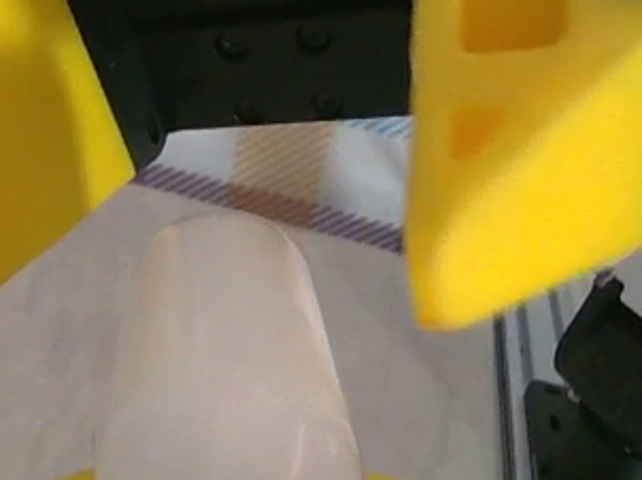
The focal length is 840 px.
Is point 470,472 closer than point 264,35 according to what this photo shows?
No

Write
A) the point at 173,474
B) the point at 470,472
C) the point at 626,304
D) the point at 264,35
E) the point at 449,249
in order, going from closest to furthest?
1. the point at 173,474
2. the point at 449,249
3. the point at 264,35
4. the point at 626,304
5. the point at 470,472

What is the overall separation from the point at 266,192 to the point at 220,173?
5.1 centimetres

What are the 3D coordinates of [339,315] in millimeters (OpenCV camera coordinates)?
(13, 58, 662)

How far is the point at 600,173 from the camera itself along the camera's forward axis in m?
0.085

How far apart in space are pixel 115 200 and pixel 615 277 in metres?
0.432

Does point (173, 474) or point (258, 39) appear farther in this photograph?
point (258, 39)

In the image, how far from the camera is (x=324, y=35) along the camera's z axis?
0.495ft

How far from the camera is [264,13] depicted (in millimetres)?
151

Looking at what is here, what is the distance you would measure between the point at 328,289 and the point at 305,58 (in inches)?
21.17

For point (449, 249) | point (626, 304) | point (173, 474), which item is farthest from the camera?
point (626, 304)

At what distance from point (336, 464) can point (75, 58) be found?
9.4 cm

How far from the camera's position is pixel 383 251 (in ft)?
2.486

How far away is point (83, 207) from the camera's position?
0.437ft

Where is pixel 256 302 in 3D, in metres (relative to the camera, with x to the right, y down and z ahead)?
(-0.006, 0.006, 0.075)

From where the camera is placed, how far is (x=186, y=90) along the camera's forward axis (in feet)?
0.538

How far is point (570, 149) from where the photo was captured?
81mm

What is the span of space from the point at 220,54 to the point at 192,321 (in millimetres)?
96

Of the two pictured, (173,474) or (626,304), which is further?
(626,304)

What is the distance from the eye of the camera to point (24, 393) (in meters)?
0.512

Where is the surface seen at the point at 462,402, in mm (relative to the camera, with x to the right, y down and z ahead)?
(98, 114, 607)

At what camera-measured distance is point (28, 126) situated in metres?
0.116

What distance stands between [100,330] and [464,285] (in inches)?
20.91
